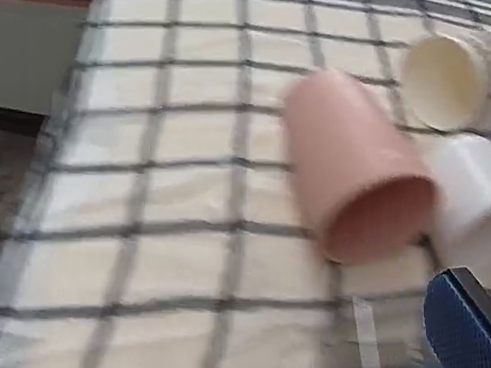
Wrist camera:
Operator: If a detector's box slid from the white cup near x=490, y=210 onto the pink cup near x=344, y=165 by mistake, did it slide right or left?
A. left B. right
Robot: A
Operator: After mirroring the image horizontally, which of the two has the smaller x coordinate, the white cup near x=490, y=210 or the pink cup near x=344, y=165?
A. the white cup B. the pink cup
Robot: A
